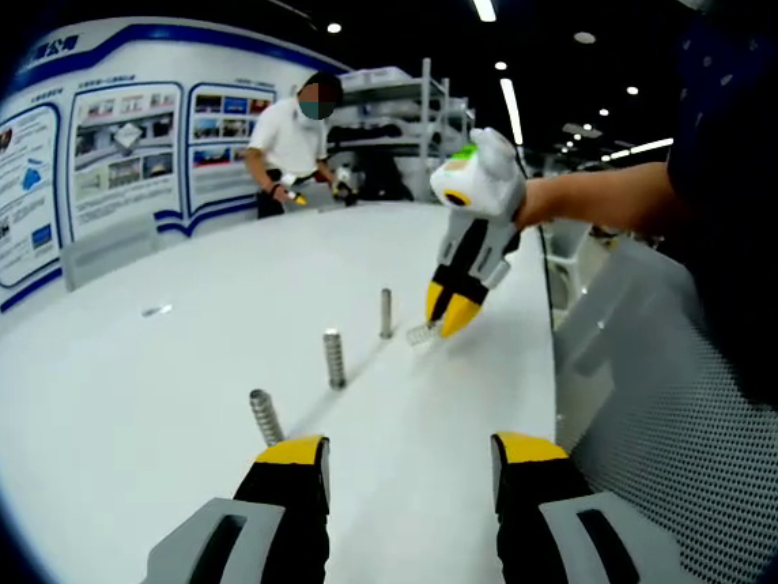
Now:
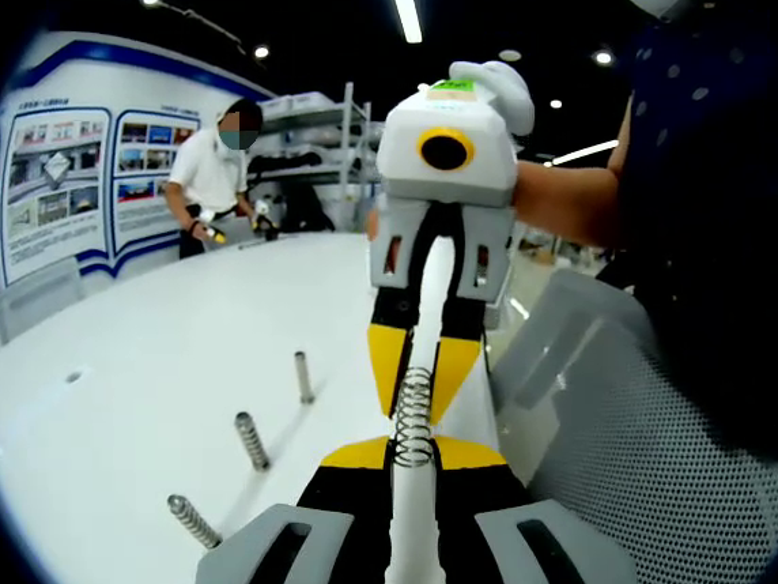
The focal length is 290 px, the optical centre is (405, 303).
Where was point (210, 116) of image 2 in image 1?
[285, 88]
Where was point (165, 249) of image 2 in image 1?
[241, 211]
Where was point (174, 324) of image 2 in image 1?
[257, 270]
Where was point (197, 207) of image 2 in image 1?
[278, 172]
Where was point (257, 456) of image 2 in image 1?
[336, 373]
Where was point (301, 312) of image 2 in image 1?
[382, 266]
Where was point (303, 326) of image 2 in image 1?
[384, 274]
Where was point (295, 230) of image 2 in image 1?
[374, 198]
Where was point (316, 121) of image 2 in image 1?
[394, 95]
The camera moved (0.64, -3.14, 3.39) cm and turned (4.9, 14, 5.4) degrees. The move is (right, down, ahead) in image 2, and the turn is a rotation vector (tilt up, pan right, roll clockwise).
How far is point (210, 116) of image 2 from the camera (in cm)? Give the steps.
Same point in image 1: (285, 88)
Lens distortion: too large to triangulate
Depth by eye ≈ 182.9 cm
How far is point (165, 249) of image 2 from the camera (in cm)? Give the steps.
Same point in image 1: (241, 211)
Lens distortion: too large to triangulate
Depth by eye ≈ 175.7 cm
